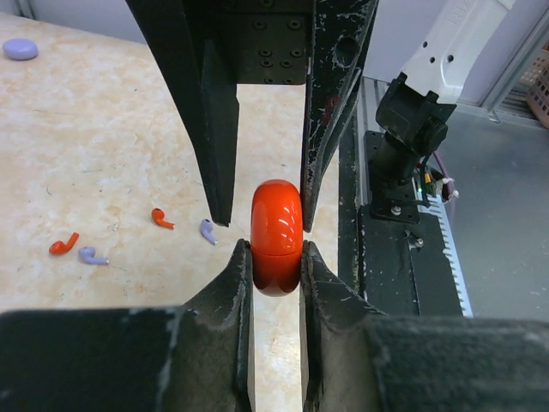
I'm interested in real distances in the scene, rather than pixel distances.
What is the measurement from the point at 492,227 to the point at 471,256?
81 millimetres

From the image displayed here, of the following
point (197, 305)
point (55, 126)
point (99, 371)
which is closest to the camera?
point (99, 371)

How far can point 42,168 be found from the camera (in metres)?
0.424

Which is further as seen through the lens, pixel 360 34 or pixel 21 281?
pixel 21 281

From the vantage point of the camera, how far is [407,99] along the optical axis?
408 millimetres

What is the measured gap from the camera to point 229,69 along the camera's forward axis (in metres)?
0.161

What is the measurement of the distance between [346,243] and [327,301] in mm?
369

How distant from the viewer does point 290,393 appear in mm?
301

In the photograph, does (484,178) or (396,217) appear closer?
(396,217)

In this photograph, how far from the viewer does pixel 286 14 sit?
131mm

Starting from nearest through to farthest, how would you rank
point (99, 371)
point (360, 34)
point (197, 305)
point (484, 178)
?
point (99, 371) < point (197, 305) < point (360, 34) < point (484, 178)

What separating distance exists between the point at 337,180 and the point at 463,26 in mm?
241

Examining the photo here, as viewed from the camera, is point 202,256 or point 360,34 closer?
point 360,34

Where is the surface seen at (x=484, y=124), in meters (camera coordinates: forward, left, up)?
(0.687, -0.425, 0.171)

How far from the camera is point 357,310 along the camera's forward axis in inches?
3.03

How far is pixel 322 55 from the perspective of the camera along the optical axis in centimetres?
11.4

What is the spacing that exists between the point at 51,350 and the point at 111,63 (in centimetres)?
70.5

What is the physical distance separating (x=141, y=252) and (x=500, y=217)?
0.507m

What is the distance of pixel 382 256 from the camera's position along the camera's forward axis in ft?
1.370

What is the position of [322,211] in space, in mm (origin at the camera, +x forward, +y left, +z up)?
(454, -58, -7)

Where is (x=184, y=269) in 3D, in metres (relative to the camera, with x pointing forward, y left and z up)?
(0.364, 0.103, -0.069)

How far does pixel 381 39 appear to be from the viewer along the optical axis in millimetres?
672

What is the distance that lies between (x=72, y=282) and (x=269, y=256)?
0.986 ft
